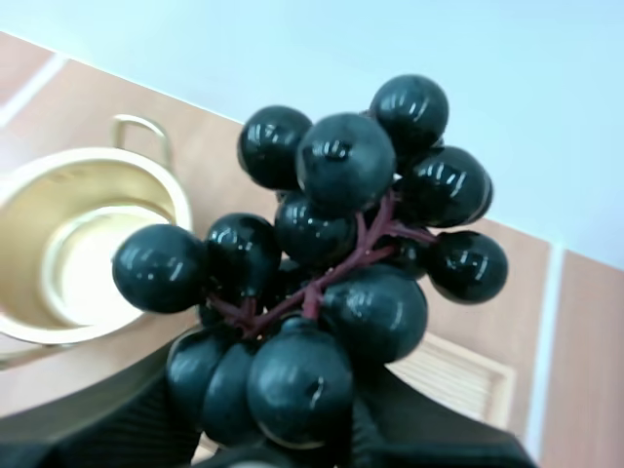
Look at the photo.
Of the pot at pixel (73, 249) and the grapes at pixel (327, 274), the one sitting further away is the pot.
The picture puts the spot at (298, 242) at a depth of 9.3cm.
Looking at the spot at (268, 101) and the spot at (23, 268), the one further back is the spot at (268, 101).
The distance from the camera to the spot at (519, 47) comes out to 24.4cm.
The direct distance between the pot at pixel (73, 249) and the spot at (298, 242) works out to 32.8cm.
The spot at (153, 248) lies at a distance from the grapes at pixel (327, 274) of about 4.1cm.
